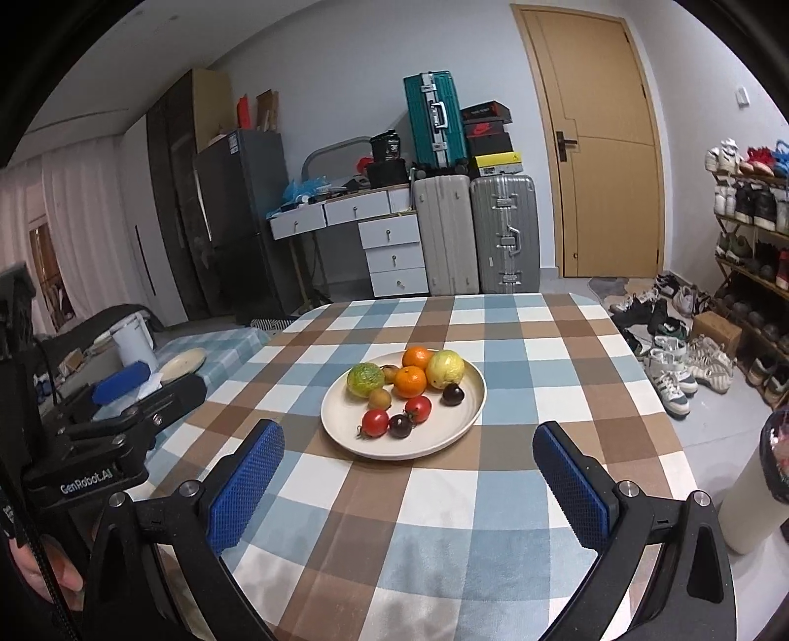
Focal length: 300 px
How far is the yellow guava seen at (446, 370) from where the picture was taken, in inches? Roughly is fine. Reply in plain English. From where the picture was taken, the yellow guava seen at (446, 370) is about 15 in away.
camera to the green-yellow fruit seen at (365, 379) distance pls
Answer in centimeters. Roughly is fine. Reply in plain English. Along the camera's viewing axis, the green-yellow fruit seen at (365, 379) is 39 cm out.
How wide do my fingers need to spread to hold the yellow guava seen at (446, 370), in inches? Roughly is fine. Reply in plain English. Edge to edge, the yellow guava seen at (446, 370) spans 2 in.
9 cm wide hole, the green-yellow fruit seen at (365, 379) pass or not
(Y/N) Y
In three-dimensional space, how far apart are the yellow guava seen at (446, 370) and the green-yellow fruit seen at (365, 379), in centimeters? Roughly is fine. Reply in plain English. The green-yellow fruit seen at (365, 379) lies at a distance from the yellow guava seen at (446, 370) of about 10 cm.
